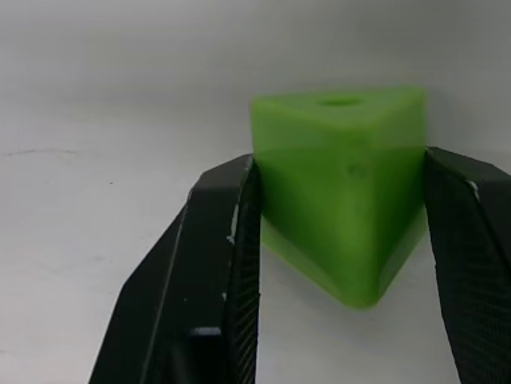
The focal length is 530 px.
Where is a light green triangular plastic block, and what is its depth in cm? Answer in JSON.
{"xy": [338, 187], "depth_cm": 8.0}
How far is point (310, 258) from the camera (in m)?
0.090
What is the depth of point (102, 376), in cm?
5.7
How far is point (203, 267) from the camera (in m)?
0.064
